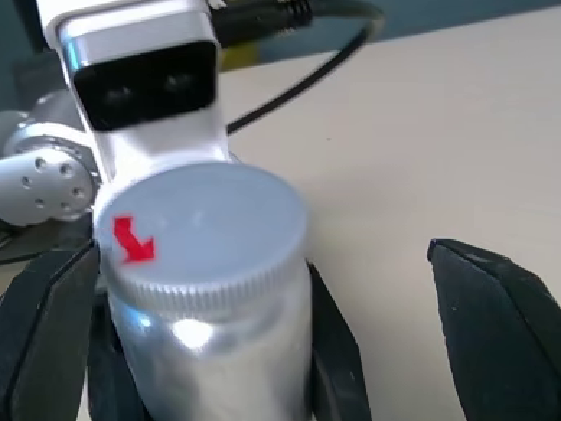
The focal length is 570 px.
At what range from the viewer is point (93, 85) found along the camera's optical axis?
16.9 centimetres

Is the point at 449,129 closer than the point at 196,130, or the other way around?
the point at 196,130

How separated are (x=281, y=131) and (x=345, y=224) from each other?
180 mm

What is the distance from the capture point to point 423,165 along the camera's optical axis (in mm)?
495

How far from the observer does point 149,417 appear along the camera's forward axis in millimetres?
147

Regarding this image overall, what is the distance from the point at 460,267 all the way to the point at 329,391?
6.1cm

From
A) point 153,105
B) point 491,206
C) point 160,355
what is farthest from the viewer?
point 491,206

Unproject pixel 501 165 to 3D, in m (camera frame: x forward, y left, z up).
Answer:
(0.479, -0.176, 0.037)

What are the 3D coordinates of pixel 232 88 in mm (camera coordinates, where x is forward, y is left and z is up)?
(704, 61, 151)

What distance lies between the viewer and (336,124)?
58.0 centimetres

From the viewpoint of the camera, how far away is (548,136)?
50.5cm

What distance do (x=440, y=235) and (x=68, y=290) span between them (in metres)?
0.350

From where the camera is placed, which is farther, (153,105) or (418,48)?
(418,48)

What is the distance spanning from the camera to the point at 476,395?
10.5cm

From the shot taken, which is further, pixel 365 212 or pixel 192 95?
pixel 365 212

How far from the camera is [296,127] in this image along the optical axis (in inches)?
23.23

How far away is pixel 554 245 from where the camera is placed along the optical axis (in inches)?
15.42

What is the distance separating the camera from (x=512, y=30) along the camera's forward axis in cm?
72.2

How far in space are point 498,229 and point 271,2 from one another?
277 mm

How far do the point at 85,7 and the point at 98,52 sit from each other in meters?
0.014

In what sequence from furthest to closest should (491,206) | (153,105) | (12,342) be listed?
(491,206)
(153,105)
(12,342)

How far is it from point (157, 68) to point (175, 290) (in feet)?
0.284

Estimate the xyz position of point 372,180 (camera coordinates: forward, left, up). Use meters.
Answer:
(0.484, -0.075, 0.025)
